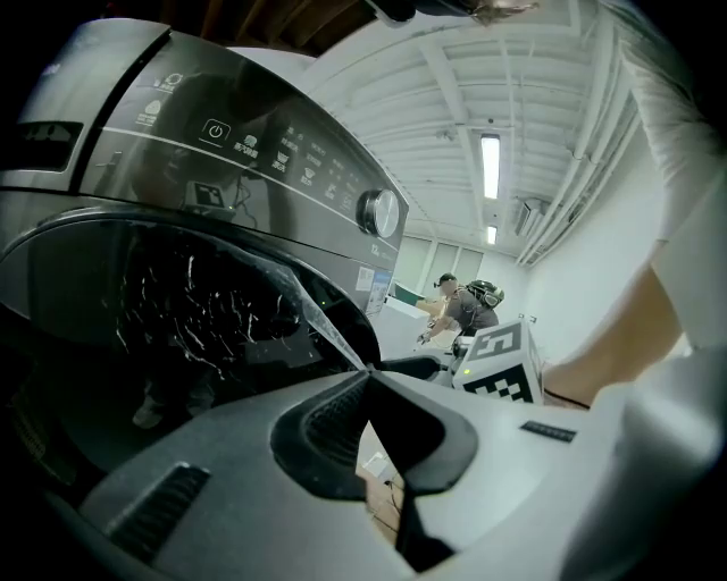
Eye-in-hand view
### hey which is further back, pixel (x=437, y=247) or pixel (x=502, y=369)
pixel (x=437, y=247)

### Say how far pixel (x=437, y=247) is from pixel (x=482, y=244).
roughly 1.323m

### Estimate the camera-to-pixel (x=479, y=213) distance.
roughly 2.818m

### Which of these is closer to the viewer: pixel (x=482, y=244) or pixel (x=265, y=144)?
pixel (x=265, y=144)

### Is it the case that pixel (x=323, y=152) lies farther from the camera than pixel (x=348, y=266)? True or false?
false

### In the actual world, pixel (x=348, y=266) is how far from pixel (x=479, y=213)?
roughly 3.741m

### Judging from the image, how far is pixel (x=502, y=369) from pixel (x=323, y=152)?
roughly 0.244m

